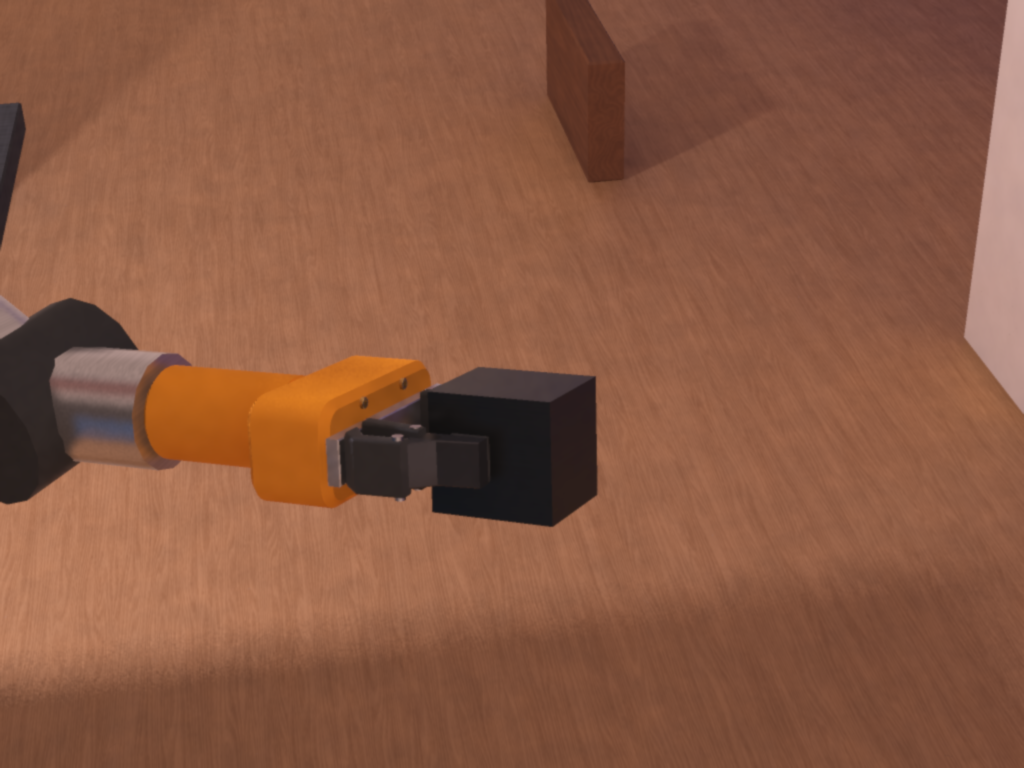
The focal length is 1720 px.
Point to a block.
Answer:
(522, 443)

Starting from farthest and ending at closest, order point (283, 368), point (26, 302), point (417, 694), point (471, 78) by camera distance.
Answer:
point (471, 78)
point (26, 302)
point (283, 368)
point (417, 694)

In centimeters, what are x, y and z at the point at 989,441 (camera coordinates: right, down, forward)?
(65.5, 7.9, 236.6)

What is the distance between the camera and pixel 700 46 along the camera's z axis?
3689 mm

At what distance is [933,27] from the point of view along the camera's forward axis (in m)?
3.75

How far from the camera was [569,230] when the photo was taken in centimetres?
295.1

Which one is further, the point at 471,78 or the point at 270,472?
the point at 471,78

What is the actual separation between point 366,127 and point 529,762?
1.78m

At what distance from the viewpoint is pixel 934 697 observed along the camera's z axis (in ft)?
6.33

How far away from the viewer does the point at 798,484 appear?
228.9 centimetres

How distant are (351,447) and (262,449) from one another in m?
0.04

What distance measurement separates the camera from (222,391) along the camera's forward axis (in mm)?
721

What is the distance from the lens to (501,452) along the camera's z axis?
2.175ft

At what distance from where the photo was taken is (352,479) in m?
0.66

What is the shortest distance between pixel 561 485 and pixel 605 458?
169.2 centimetres

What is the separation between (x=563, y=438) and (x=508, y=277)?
2155 mm

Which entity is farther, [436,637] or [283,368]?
[283,368]

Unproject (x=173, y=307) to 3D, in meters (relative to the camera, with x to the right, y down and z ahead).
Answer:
(-0.540, -0.122, 2.749)
